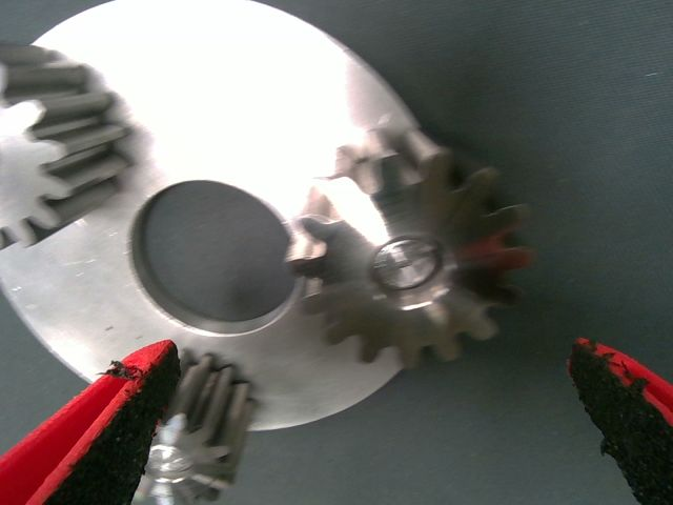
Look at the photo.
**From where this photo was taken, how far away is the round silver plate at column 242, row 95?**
About 9.9 cm.

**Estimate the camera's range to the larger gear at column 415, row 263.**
About 8.9 cm.

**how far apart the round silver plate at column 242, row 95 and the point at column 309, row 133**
About 1.9 cm.

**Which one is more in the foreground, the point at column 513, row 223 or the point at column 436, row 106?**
The point at column 513, row 223.

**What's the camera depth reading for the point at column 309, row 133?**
About 10.3 cm.

